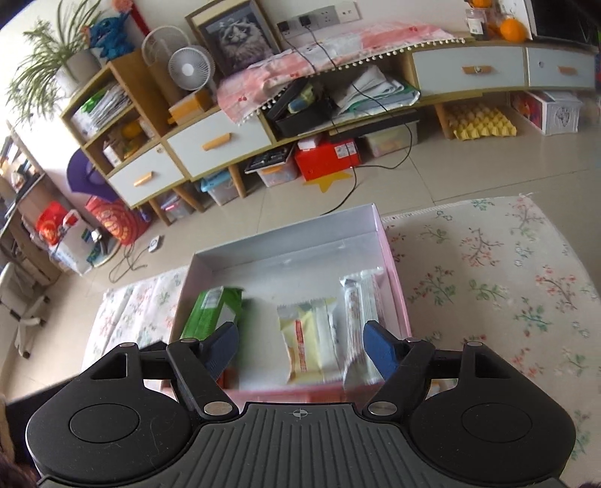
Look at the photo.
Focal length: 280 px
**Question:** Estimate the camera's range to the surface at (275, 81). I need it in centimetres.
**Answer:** 73.7 cm

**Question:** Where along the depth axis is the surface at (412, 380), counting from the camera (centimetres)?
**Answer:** 6.7 cm

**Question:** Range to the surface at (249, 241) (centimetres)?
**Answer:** 34.4 cm

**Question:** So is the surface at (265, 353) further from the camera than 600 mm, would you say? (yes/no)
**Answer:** no

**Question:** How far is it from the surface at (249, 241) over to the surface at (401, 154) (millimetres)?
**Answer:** 799 mm

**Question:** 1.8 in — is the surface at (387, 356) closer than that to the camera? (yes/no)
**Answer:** no

